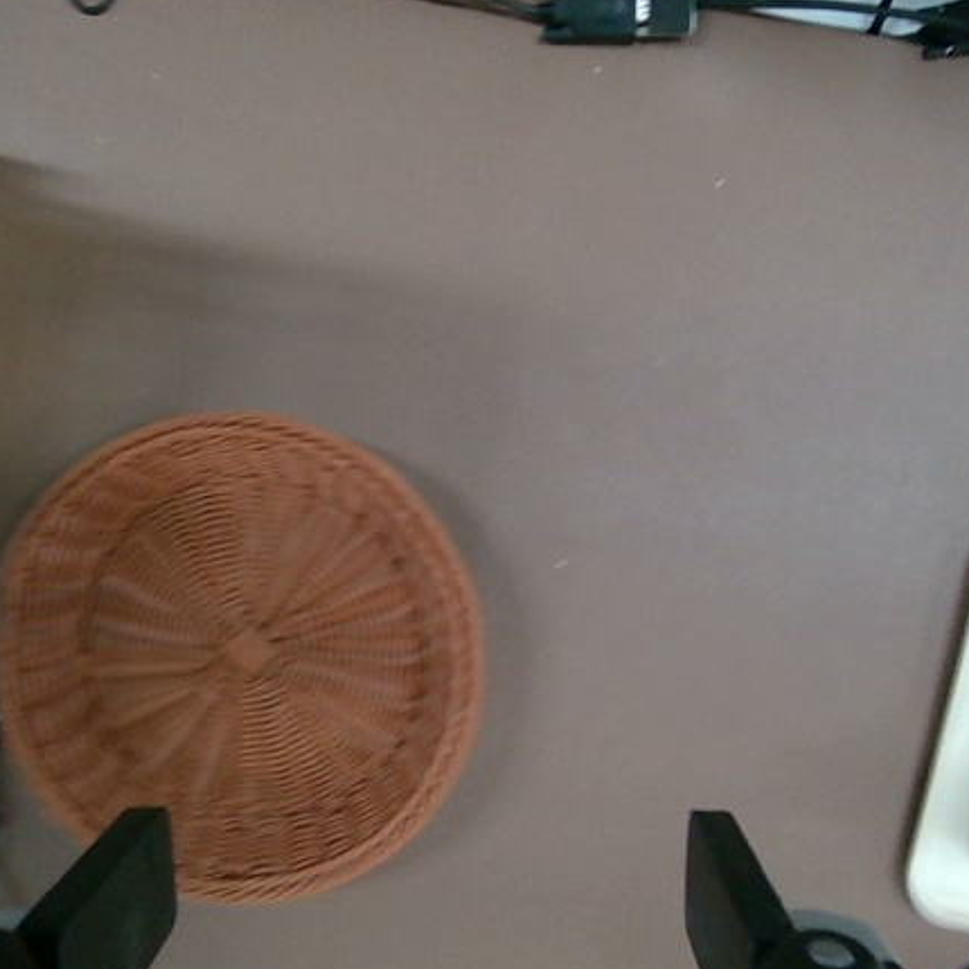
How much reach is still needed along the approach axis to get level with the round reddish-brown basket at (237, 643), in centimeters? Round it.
38 cm

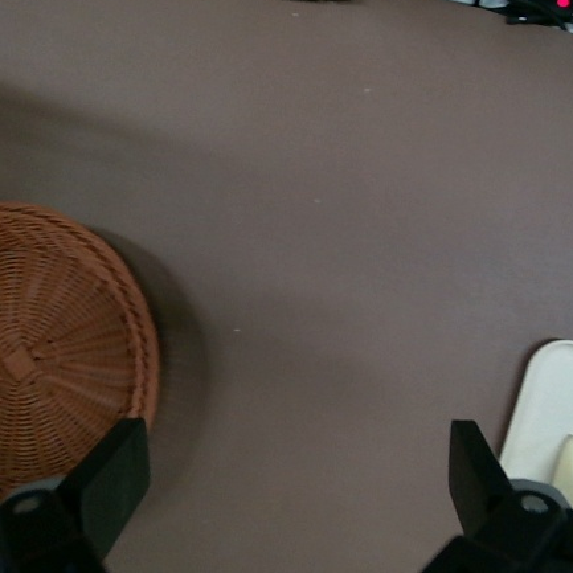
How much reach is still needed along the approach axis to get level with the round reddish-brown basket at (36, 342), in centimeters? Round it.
30 cm

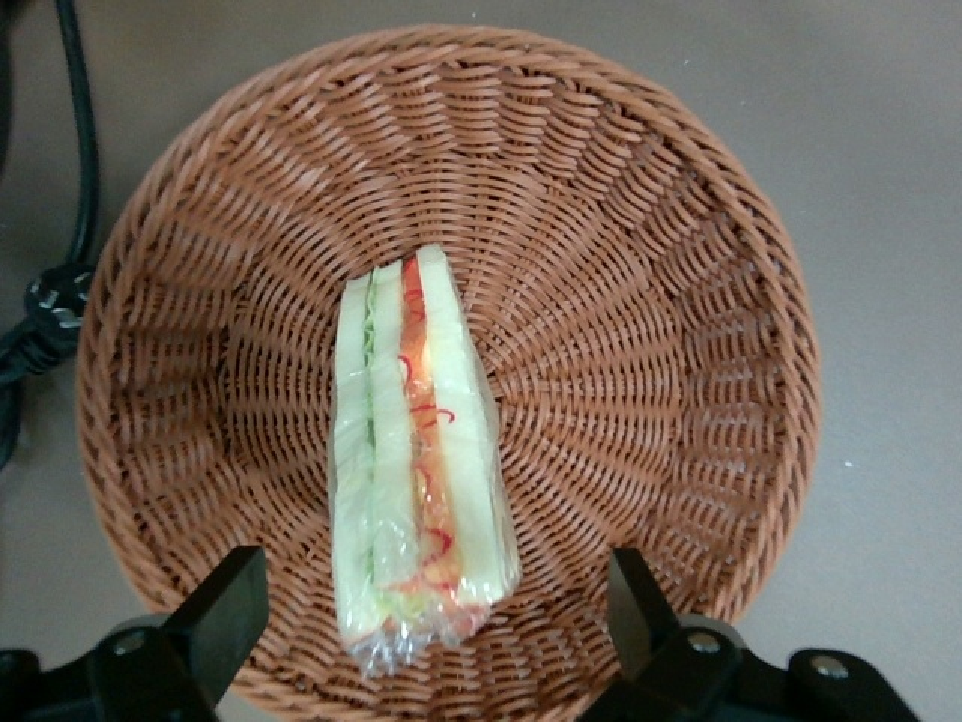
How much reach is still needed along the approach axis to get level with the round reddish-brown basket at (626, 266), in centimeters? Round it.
12 cm

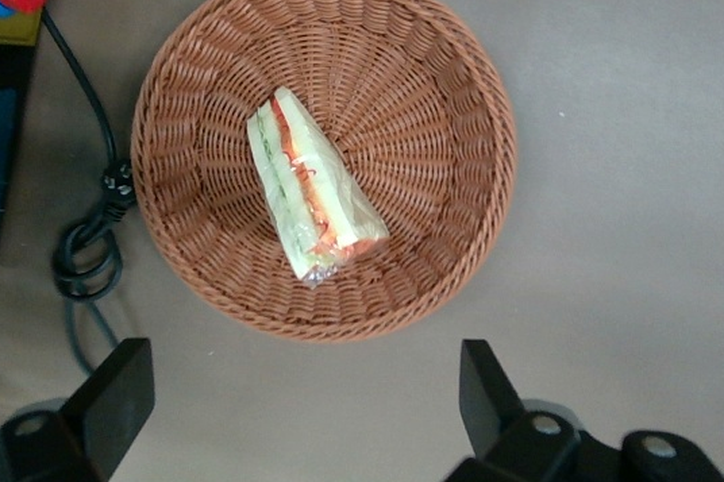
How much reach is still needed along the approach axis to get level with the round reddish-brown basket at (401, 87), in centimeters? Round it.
28 cm

